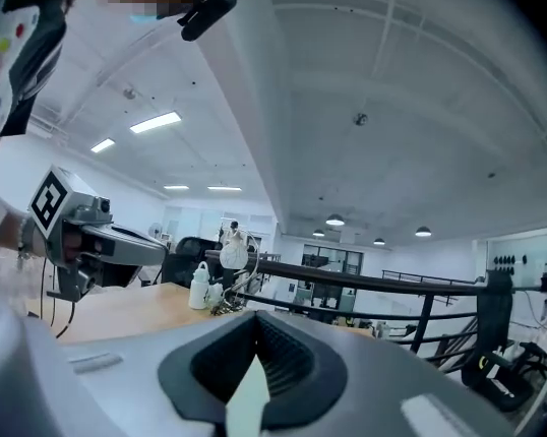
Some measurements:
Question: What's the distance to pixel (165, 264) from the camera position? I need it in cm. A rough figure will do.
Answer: Around 86 centimeters

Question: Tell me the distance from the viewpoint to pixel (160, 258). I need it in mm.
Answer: Around 164 millimeters

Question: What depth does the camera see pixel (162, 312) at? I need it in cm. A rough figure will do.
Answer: Around 45 centimeters

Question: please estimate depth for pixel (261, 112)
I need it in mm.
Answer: Around 1264 millimeters

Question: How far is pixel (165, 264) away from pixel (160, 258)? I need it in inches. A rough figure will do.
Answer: Around 37 inches

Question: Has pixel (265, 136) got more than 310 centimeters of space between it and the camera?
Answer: No

